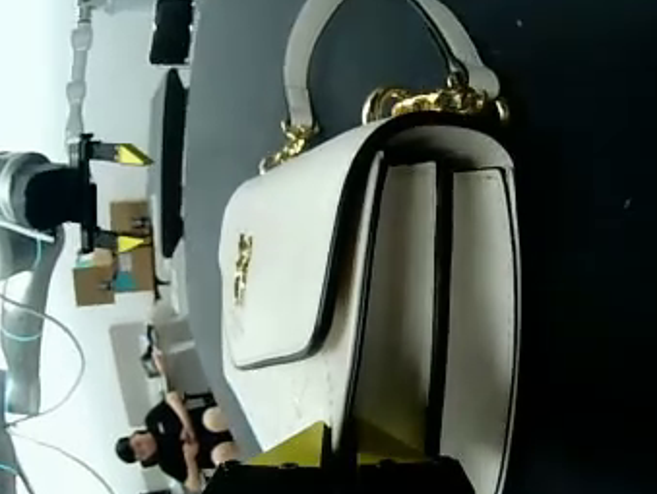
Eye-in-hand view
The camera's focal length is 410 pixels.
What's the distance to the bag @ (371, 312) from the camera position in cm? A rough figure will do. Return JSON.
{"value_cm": 11}
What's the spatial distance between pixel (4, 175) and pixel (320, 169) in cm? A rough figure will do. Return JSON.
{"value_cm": 50}
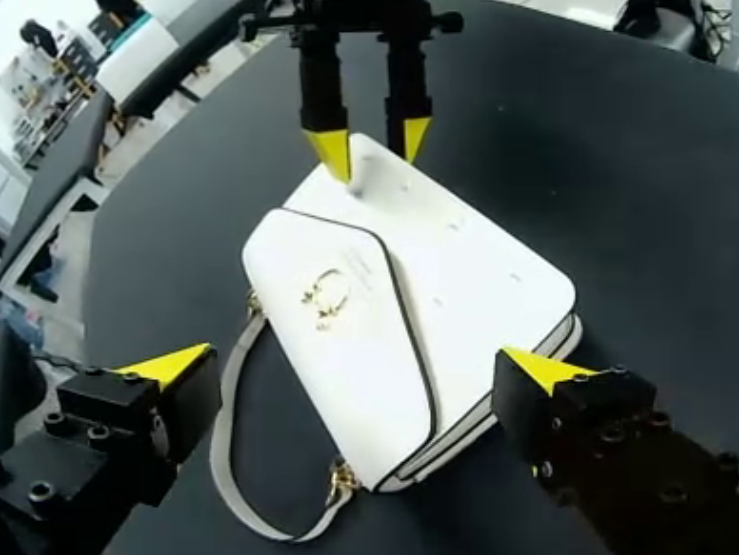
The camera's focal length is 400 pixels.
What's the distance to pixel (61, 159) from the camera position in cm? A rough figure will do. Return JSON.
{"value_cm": 139}
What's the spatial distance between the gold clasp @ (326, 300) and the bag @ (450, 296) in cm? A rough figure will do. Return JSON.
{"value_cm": 7}
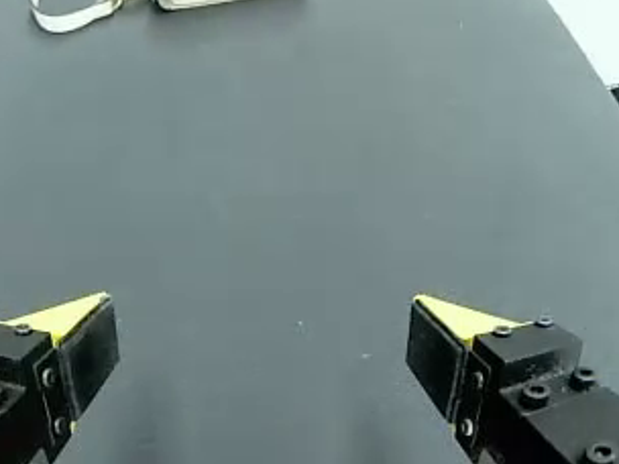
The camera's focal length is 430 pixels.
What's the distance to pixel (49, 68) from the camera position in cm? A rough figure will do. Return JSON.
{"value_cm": 27}
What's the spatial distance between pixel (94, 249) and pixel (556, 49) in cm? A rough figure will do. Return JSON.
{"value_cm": 43}
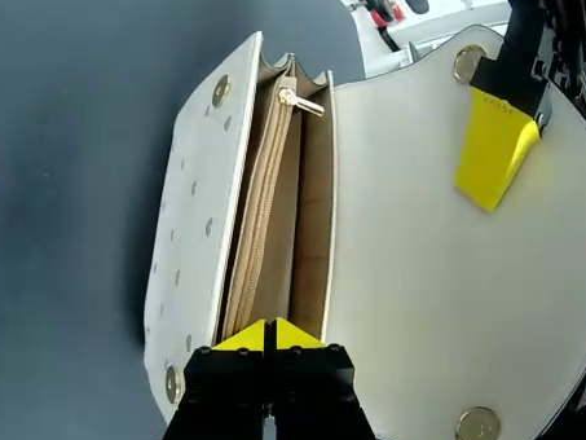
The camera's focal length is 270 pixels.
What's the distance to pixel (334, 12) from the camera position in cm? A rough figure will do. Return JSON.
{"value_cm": 42}
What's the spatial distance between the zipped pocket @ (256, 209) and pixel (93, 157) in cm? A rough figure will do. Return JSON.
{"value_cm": 14}
